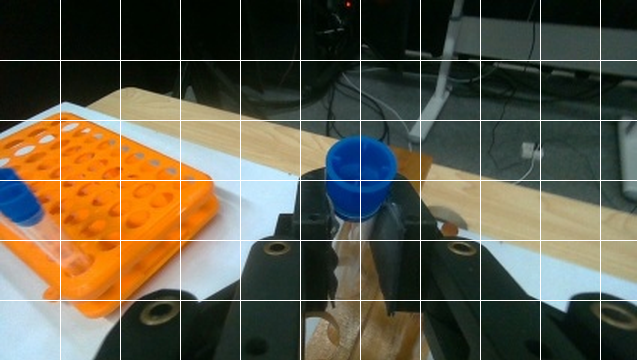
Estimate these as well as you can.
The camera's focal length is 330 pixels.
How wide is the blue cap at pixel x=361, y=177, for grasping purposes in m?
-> 0.016 metres
